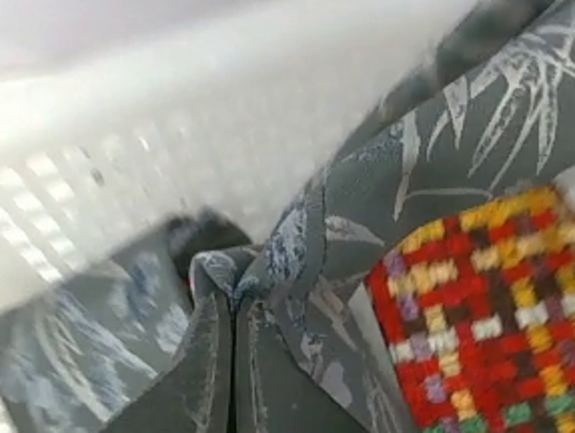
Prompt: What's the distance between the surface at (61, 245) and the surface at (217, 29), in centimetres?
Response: They're about 9.3 cm apart.

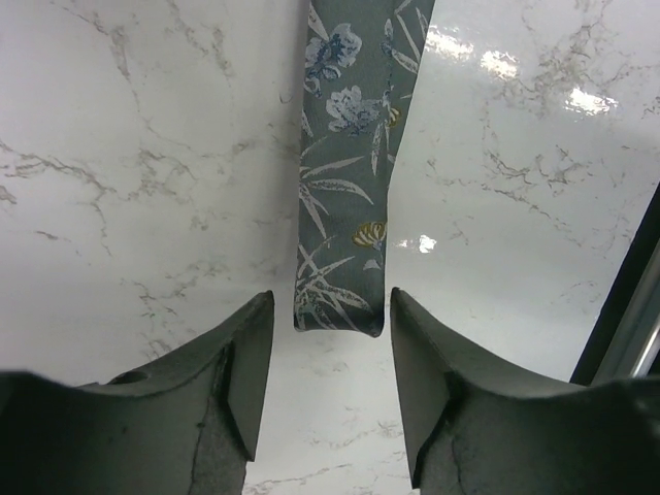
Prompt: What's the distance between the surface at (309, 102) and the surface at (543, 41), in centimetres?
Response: They're about 10.9 cm apart.

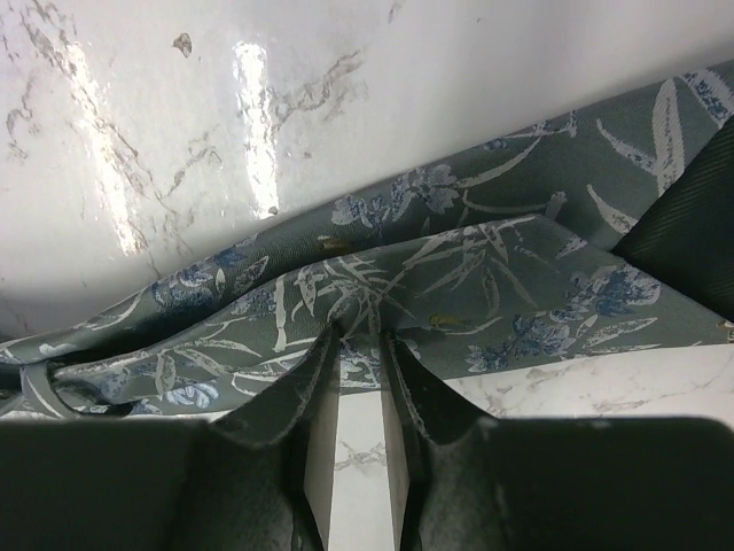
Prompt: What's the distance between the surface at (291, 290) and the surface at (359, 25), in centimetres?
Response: They're about 7.3 cm apart.

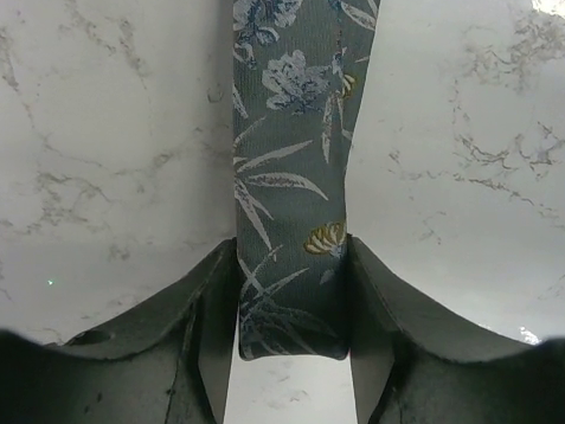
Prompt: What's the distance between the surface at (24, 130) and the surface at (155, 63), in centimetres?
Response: They're about 4.3 cm apart.

